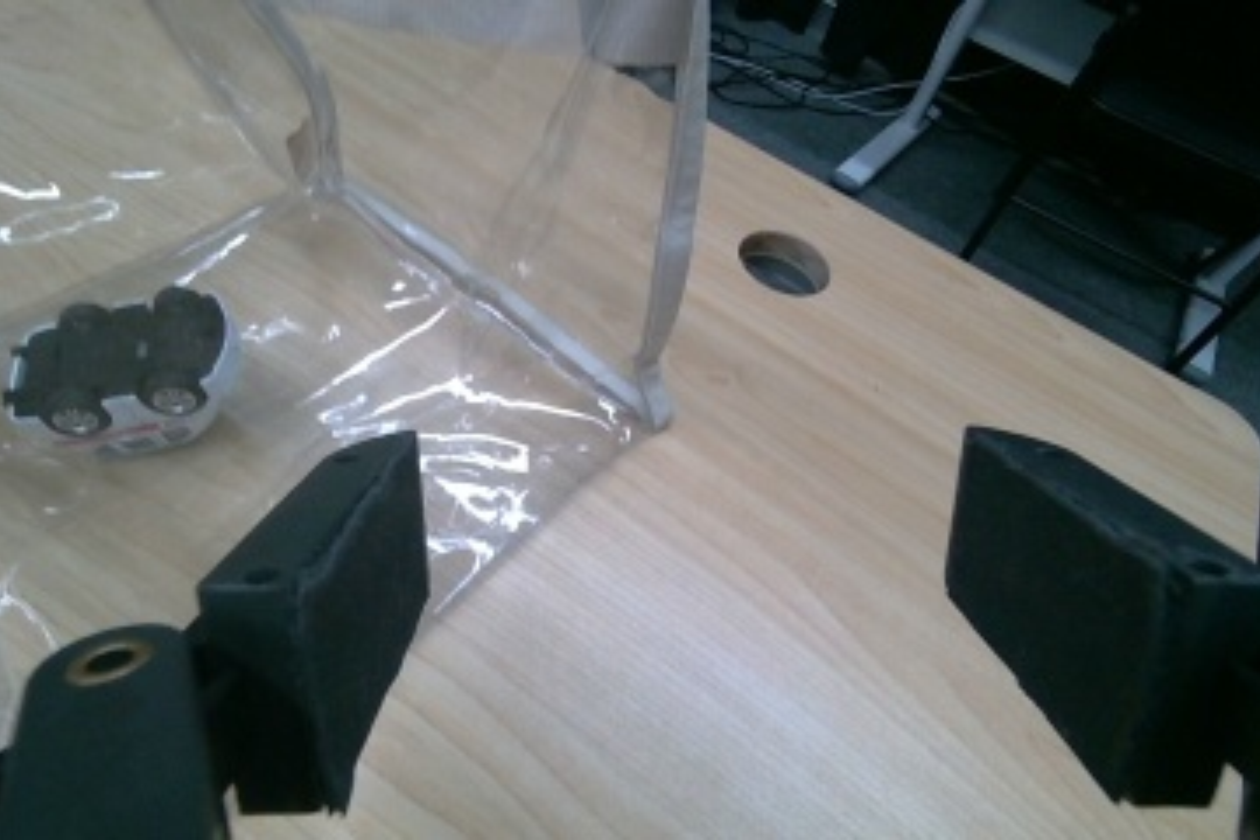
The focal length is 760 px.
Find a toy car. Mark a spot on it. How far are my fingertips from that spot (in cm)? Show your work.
Where the fingertips would meet: at (681, 478), depth ≈ 11.2 cm
Toy car: at (124, 369), depth ≈ 22.9 cm
Forward = object depth − fingertip depth = 22.9 − 11.2 = 11.7 cm
Right of the fingertips ≈ -16.0 cm
Down from the fingertips ≈ -2.4 cm
Straight-line distance = √(forward² + right² + down²) = √(11.7² + (-16.0)² + (-2.4)²) = 20.0 cm
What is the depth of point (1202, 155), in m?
1.141
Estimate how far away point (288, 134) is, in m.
0.302
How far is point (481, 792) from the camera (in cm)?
21.6
